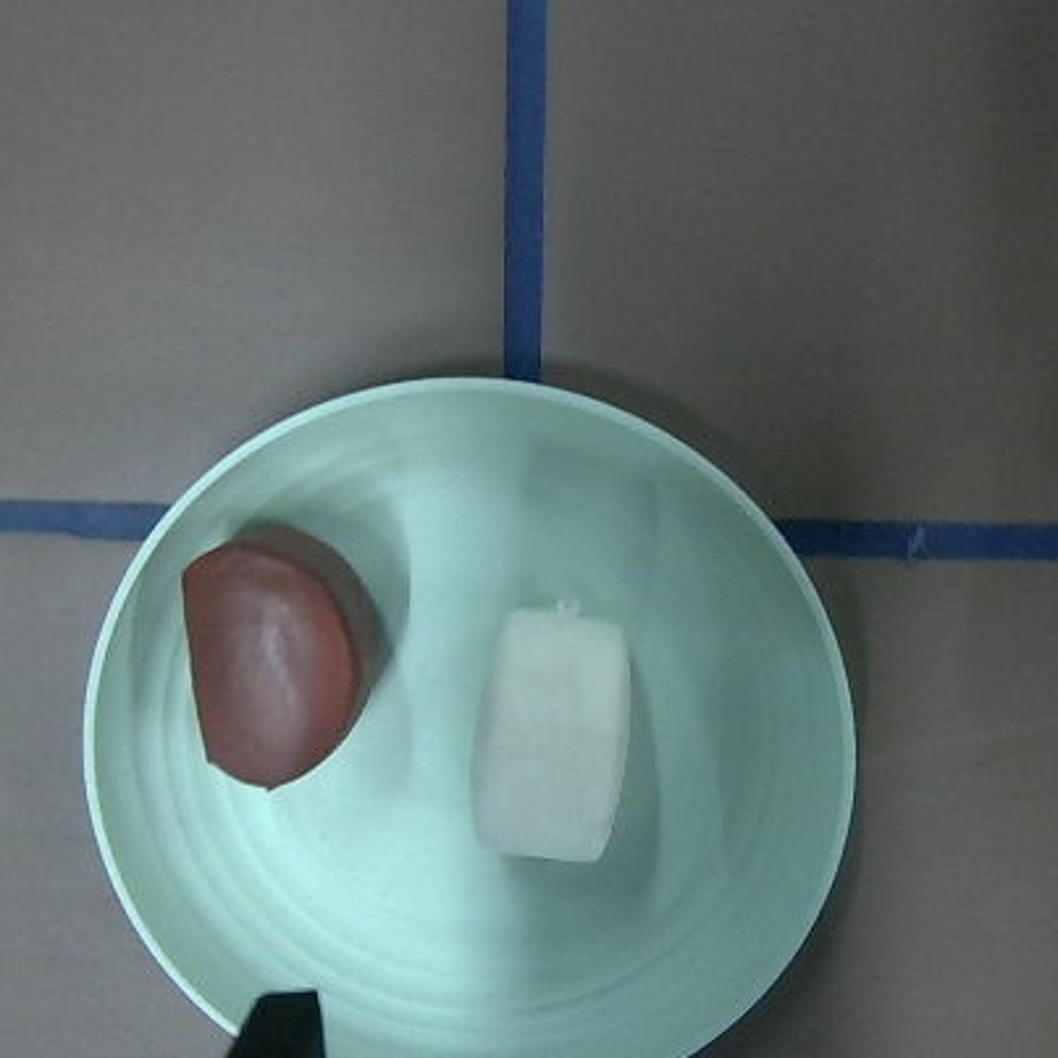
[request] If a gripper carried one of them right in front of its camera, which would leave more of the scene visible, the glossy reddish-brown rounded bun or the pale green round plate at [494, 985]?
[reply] the glossy reddish-brown rounded bun
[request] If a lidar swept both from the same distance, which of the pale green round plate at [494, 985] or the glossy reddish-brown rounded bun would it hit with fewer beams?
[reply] the glossy reddish-brown rounded bun
